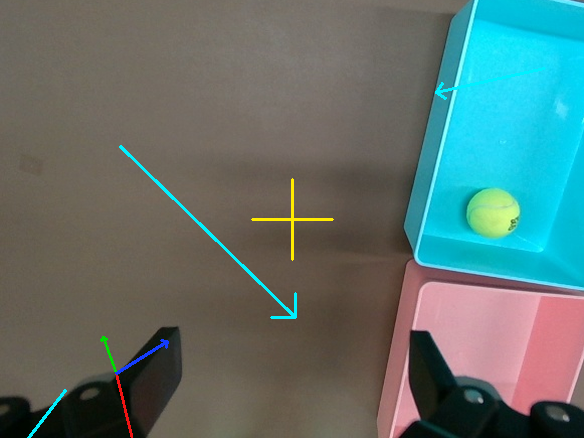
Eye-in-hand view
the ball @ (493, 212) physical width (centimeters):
6.6
